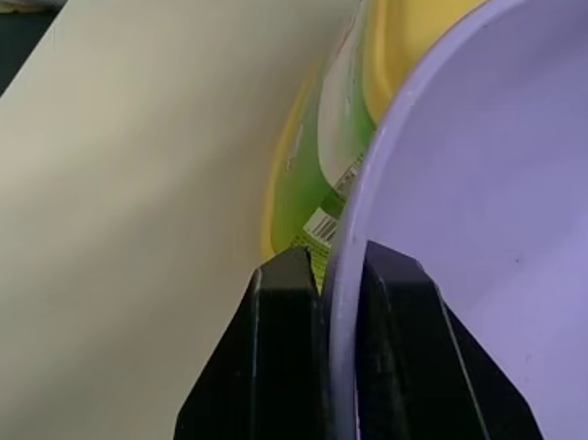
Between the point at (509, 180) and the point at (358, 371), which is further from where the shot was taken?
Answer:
The point at (509, 180).
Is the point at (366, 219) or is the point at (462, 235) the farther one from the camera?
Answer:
The point at (462, 235).
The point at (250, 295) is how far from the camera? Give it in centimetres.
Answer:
7.6 cm.
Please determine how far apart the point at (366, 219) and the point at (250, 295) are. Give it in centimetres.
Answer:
1.8 cm.
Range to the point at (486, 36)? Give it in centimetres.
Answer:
9.5 cm.
